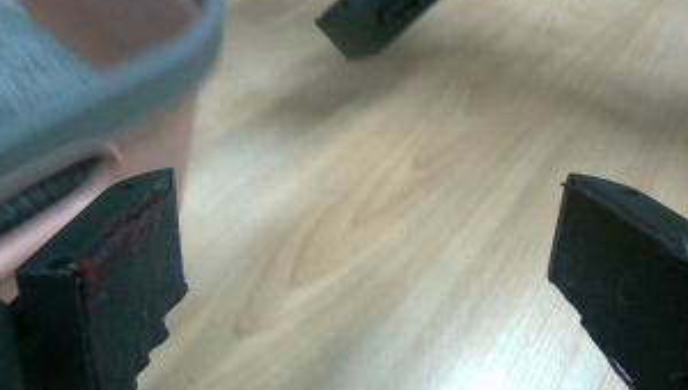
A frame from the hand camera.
Estimate depth: the surface at [147, 166]. (Unit: centimetres) Roughly is fine. Leave out the unit. 14
The surface at [640, 40] — depth in centimetres? Roughly is fine. Leave out the unit. 38
farther from camera: the surface at [246, 143] than the surface at [24, 118]? Yes
Report the point-to-point distance between the surface at [24, 118] and the surface at [407, 131]. (Unit: centimetres) Roughly is fine. Leave out the unit. 19
How far is the surface at [530, 329] from where the picture was taken in centimetres? Roughly is fine. Leave out the unit. 20
Quick one: the surface at [416, 375] nearer the lens than the surface at [407, 131]? Yes
How far apart are the surface at [640, 40] and the surface at [416, 375] in real space, point to point in centimetres? Roughly is fine. Leave out the unit. 34
